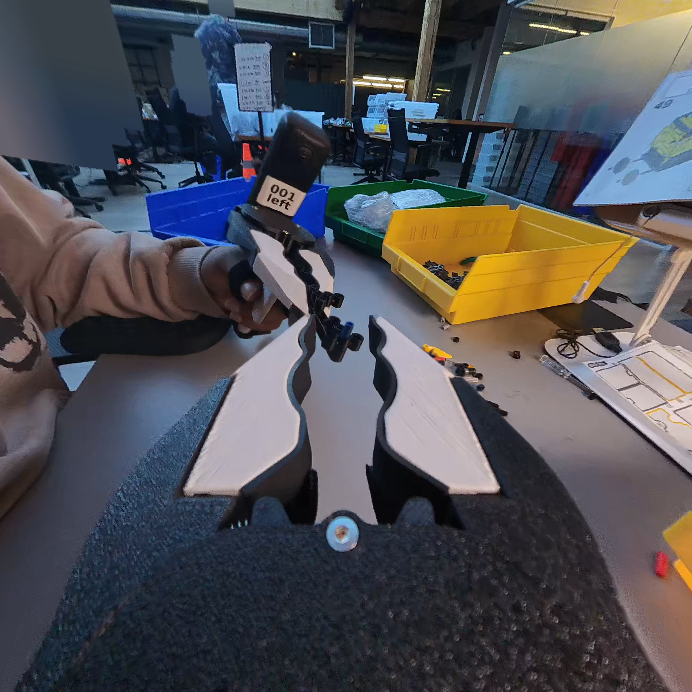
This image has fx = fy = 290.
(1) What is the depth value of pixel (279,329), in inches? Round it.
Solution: 15 inches
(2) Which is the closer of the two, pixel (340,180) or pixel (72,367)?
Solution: pixel (72,367)
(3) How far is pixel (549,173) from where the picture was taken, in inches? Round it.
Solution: 171 inches
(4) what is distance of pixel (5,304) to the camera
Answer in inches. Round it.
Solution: 10 inches
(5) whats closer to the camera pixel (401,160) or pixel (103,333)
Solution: pixel (103,333)
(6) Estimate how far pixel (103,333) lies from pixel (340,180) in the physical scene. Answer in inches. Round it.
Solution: 200 inches
